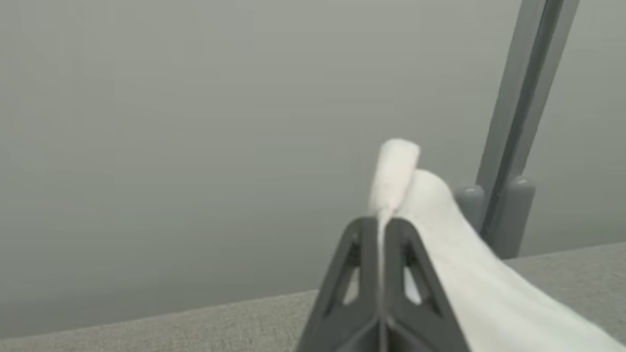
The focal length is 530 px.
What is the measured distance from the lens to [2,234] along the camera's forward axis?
0.512 meters

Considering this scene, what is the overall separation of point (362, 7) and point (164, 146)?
21.1 cm

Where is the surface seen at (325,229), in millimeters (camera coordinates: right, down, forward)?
(14, 60, 582)

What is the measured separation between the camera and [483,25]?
0.487 metres

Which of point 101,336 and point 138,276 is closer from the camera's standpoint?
point 101,336

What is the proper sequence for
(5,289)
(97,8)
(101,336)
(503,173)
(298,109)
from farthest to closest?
(503,173) → (5,289) → (298,109) → (97,8) → (101,336)

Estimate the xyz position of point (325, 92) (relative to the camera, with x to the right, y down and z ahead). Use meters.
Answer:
(0.012, -0.075, 0.494)

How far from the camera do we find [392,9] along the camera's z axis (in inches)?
18.21

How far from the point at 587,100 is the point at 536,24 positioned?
0.127 meters

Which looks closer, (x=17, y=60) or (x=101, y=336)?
(x=101, y=336)

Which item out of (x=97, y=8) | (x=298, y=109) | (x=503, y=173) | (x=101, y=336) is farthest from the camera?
(x=503, y=173)

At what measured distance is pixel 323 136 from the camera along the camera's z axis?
0.519 m

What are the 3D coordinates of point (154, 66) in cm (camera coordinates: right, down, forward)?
(-12.5, -8.7, 45.4)

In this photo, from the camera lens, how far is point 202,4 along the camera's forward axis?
0.434 meters

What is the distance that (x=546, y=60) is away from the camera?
53.0cm

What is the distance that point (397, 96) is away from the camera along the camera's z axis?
1.679ft

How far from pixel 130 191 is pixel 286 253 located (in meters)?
0.171

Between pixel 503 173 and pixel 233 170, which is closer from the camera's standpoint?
pixel 233 170

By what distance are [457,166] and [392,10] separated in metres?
0.196

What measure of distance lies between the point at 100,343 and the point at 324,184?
12.81 inches

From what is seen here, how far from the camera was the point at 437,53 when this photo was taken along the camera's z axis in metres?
0.495

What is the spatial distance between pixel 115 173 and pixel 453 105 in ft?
1.063

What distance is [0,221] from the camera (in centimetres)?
50.5
